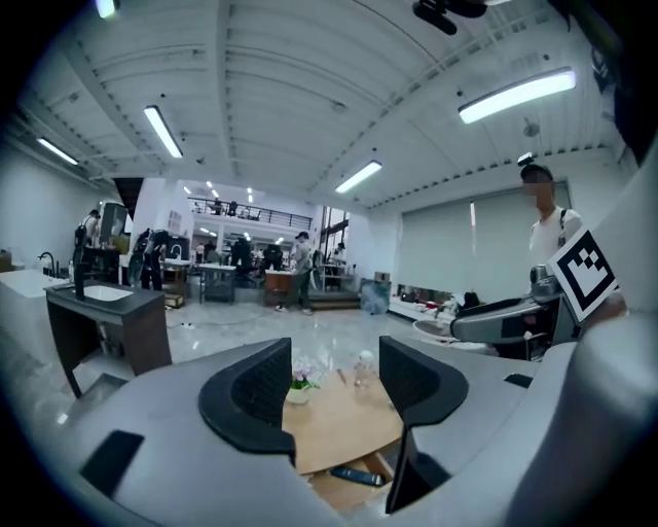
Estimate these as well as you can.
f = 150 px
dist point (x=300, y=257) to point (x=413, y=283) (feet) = 8.3
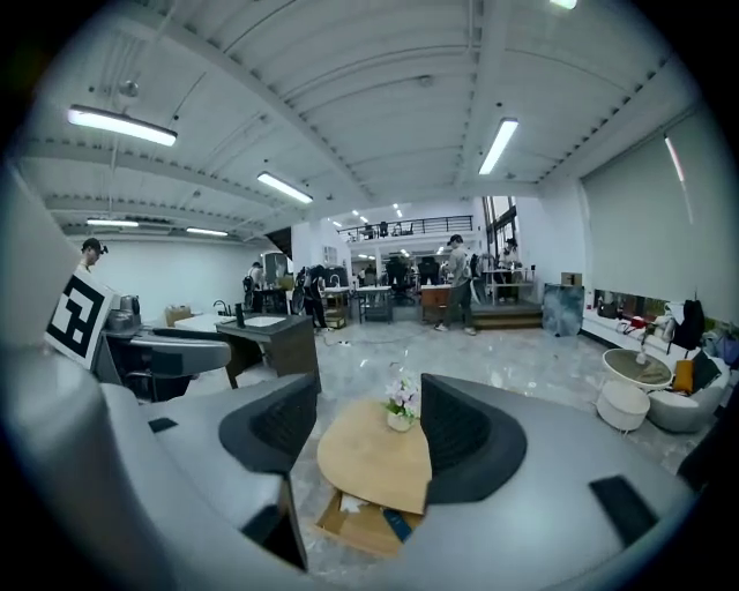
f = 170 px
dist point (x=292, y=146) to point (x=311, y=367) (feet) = 8.8
